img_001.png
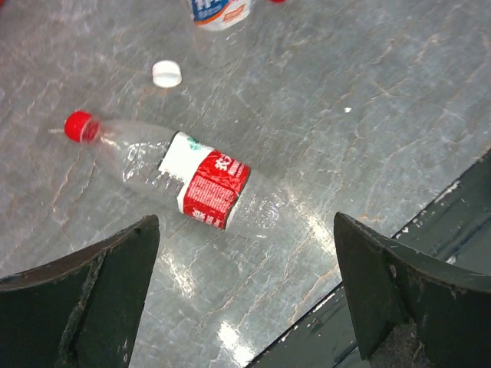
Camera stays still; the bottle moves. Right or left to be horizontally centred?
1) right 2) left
1) right
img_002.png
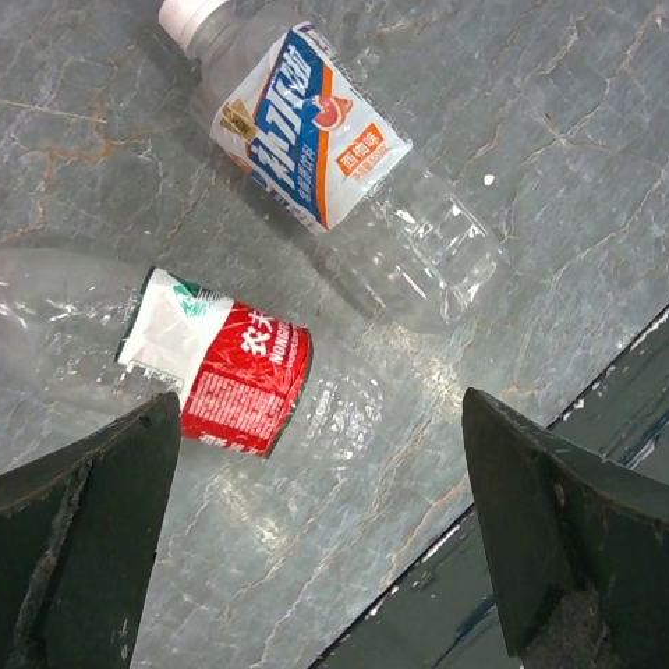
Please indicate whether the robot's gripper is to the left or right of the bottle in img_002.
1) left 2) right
2) right
